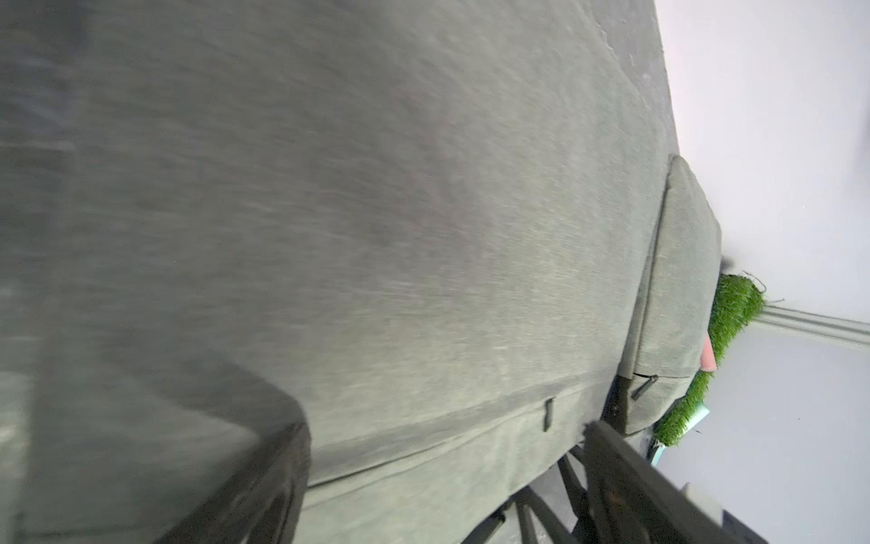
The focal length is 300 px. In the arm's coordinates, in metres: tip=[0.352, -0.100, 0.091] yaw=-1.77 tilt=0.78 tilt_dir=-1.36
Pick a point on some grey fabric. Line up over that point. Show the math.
Grey fabric: at (367, 187)
Going straight down, the gripper lands at: (383, 393)
Gap right in the picture ~ -0.004 m
Gap up in the picture ~ 0.073 m
Picture right, in the arm's axes = (cos(yaw), sin(yaw)) = (cos(-1.77), sin(-1.77)) = (-0.198, -0.980)
Picture up, in the arm's axes = (-sin(yaw), cos(yaw)) = (0.980, -0.198)
Move = gap right * picture right + gap up * picture up = -0.004 * (-0.198, -0.980) + 0.073 * (0.980, -0.198) = (0.072, -0.011) m
Goal = tip + move = (0.352, -0.100) + (0.072, -0.011) = (0.424, -0.111) m
Distance to move = sqrt(0.072**2 + (-0.011)**2) = 0.073 m
Already lined up (within 0.02 m)? 0.073 >= 0.02, so no
